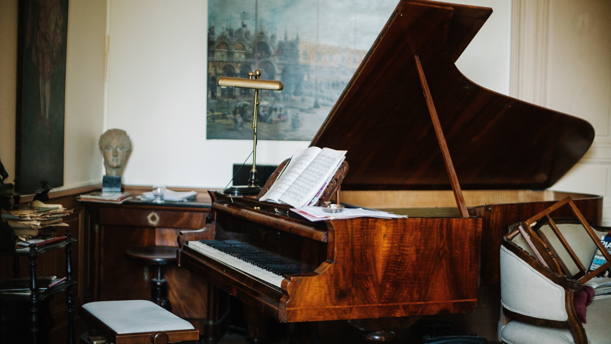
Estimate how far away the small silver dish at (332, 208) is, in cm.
177.1
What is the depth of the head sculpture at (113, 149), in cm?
347.1
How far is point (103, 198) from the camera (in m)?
3.150
